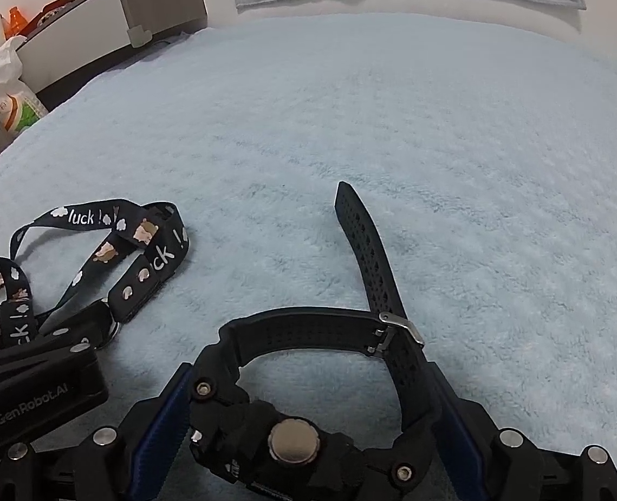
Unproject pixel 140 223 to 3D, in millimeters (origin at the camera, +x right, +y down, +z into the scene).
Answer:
(-86, -16, 157)

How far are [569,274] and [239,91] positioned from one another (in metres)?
0.328

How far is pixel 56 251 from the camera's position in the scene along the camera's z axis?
0.596 ft

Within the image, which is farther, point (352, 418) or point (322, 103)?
point (322, 103)

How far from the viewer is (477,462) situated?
58mm

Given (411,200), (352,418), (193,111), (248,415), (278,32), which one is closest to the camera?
(248,415)

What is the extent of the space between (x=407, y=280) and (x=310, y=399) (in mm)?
62

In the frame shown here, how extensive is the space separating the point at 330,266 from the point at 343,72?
27.8 cm

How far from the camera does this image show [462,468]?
64mm

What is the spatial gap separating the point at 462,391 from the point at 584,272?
0.316 ft

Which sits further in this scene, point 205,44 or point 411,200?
point 205,44

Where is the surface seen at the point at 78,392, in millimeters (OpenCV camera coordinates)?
(-73, 42, 80)

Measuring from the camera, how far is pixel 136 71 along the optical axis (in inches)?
23.48

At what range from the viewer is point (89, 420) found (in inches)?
3.96

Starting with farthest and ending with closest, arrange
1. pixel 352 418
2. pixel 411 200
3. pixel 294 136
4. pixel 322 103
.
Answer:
1. pixel 322 103
2. pixel 294 136
3. pixel 411 200
4. pixel 352 418

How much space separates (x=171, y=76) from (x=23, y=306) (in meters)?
0.448

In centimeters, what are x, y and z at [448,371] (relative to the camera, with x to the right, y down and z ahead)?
(4.9, 4.1, 10.2)

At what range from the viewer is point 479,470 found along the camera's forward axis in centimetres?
5.6

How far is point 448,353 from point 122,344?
13.4cm

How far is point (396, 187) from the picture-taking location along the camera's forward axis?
0.572 feet

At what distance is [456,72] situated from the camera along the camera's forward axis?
1.064ft

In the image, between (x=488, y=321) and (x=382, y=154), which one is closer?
(x=488, y=321)

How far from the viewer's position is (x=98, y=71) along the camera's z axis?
0.721 metres
